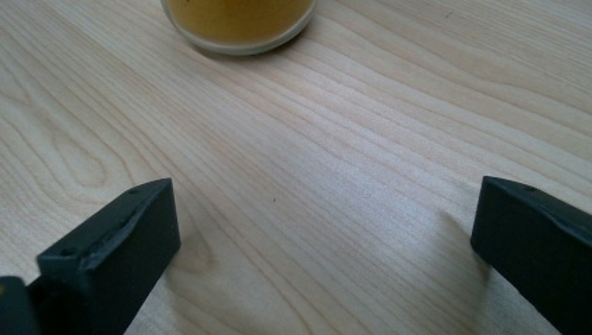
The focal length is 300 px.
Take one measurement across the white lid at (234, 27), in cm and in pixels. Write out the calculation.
Actual size ≈ 4.9 cm
Opposite edges: (176, 27), (303, 27)
Size in the image = 303 - 176 = 127 px
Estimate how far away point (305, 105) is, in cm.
11.4
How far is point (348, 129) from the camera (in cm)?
10.9
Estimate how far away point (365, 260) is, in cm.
9.0
